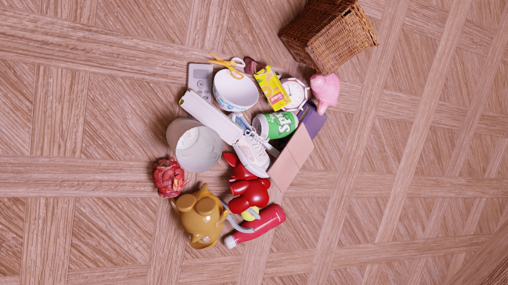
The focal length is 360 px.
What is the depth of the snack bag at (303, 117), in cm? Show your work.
Edge pixels: (313, 102), (279, 151)
True span across the view ≈ 20.8 cm
Span in the image = √((313 − 279)² + (151 − 102)²) = 60 px
Distance from the camera = focal length × true span ÷ span in the image = 360 × 20.8 ÷ 60 = 124.8 cm
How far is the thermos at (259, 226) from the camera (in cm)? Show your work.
Edge pixels: (225, 245), (282, 209)
True span across the view ≈ 24.3 cm
Span in the image = √((282 − 225)² + (245 − 209)²) = 67 px
Distance from the camera = focal length × true span ÷ span in the image = 360 × 24.3 ÷ 67 = 130.6 cm
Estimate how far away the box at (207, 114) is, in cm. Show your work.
Edge pixels: (183, 95), (239, 138)
True span across the view ≈ 20.6 cm
Span in the image = √((239 − 183)² + (138 − 95)²) = 71 px
Distance from the camera = focal length × true span ÷ span in the image = 360 × 20.6 ÷ 71 = 104.5 cm
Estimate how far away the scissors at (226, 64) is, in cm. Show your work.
Edge pixels: (208, 60), (244, 66)
True span across the view ≈ 11.1 cm
Span in the image = √((244 − 208)² + (66 − 60)²) = 36 px
Distance from the camera = focal length × true span ÷ span in the image = 360 × 11.1 ÷ 36 = 111.0 cm
